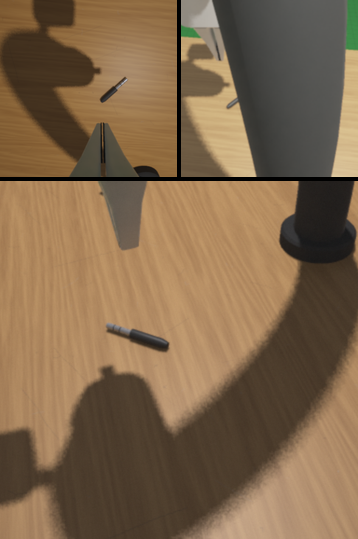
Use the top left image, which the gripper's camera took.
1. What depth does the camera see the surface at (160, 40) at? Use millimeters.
That's 205 mm.
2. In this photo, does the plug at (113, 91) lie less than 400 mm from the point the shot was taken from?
yes
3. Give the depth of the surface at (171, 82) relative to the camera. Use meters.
That's 0.228 m.
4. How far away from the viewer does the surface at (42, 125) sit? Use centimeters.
Roughly 29.0 cm.
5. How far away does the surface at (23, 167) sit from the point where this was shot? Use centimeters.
Looks like 33.7 cm.
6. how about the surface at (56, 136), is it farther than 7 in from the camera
yes
